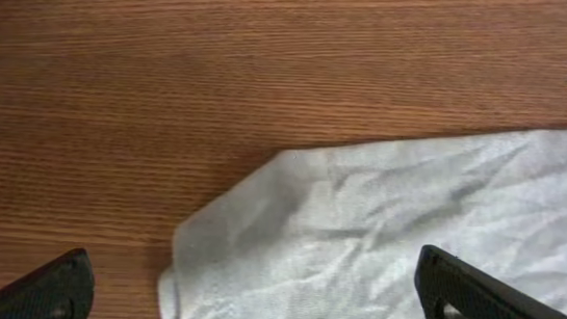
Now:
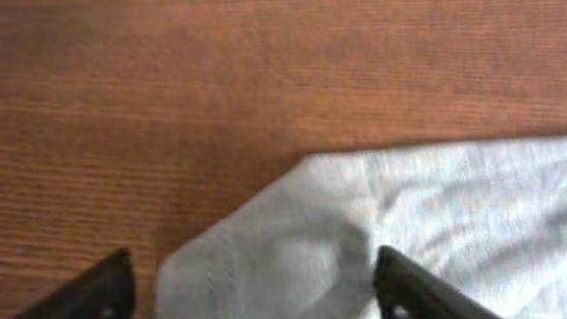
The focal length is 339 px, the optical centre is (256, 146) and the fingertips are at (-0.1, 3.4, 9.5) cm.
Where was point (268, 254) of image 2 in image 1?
[253, 220]
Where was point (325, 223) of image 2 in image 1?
[293, 199]
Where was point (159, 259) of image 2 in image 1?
[173, 226]
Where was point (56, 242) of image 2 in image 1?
[91, 216]
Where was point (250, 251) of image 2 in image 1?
[240, 218]
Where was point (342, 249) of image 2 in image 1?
[307, 218]
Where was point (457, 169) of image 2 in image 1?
[390, 160]
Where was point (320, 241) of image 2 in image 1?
[291, 212]
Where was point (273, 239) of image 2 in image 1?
[256, 210]
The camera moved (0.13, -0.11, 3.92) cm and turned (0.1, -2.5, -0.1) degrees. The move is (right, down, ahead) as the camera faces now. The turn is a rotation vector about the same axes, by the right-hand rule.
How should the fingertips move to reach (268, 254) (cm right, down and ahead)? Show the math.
Same point in image 1: (253, 220)
Lens distortion: small
Without the rotation = (253, 220) rotated by (-0.1, 2.5, 0.1) degrees = (268, 221)
Shift in y = 221 − 254 = -33 px
Pixels from centre = 221 − 146 = 75 px
Depth = (focal length × move down − pixels from centre × move ahead) / shift = (339 × (-0.11) − 75 × 3.92) / (-33) = (-37.29 − 294) / (-33) = -331.29 / (-33) = 10.0 cm
Right of the camera = (x − centre x) × depth / focal length = (268 − 256) × 10.0 / 339 = 0.4 cm
Down from the camera = (y − centre y) × depth / focal length = (254 − 146) × 10.0 / 339 = 3.2 cm
Offset = (right, down, depth) − fingertips = (0.4, 3.2, 10.0) − (-0.1, 3.4, 9.5) = (0.5, -0.2, 0.5) cm
Between the fingers? yes
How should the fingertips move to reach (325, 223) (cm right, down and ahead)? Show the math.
Same point in image 1: (293, 199)
Lens distortion: small
Without the rotation = (293, 199) rotated by (-0.1, 2.5, 0.1) degrees = (308, 200)
Shift in y = 200 − 223 = -23 px
Pixels from centre = 200 − 146 = 54 px
Depth = (focal length × move down − pixels from centre × move ahead) / shift = (339 × (-0.11) − 54 × 3.92) / (-23) = (-37.29 − 211.68) / (-23) = -248.97 / (-23) = 10.8 cm
Right of the camera = (x − centre x) × depth / focal length = (325 − 256) × 10.8 / 339 = 2.2 cm
Down from the camera = (y − centre y) × depth / focal length = (223 − 146) × 10.8 / 339 = 2.5 cm
Offset = (right, down, depth) − fingertips = (2.2, 2.5, 10.8) − (-0.1, 3.4, 9.5) = (2.3, -0.9, 1.3) cm
Between the fingers? no
